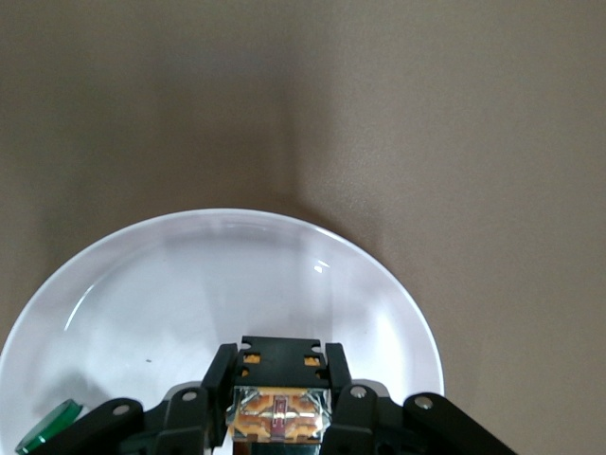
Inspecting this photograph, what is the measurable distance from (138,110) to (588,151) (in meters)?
0.189

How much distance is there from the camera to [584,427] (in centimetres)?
19.2

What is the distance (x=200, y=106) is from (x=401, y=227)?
96mm

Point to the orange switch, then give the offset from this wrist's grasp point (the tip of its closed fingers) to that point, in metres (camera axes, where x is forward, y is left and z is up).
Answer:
(281,403), offset (-0.043, -0.003, 0.002)

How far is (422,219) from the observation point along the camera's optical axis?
0.524ft

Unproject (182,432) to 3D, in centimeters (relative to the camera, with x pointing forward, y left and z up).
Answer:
(9.1, 3.1, -5.1)

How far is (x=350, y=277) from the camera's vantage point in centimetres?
15.5

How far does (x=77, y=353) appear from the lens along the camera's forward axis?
15.6 cm

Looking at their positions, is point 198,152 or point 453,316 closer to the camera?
point 198,152

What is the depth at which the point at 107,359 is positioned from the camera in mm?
159

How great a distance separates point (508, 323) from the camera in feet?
0.573

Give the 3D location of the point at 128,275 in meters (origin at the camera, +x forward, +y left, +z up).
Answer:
(0.149, 0.072, -0.019)

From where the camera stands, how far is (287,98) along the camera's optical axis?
14.4 cm

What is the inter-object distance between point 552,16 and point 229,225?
0.502 ft

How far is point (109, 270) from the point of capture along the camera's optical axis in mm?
146

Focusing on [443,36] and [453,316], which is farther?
[453,316]

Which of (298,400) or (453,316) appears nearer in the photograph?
(298,400)

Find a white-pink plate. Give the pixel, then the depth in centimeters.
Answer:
(238, 285), 15.5 centimeters
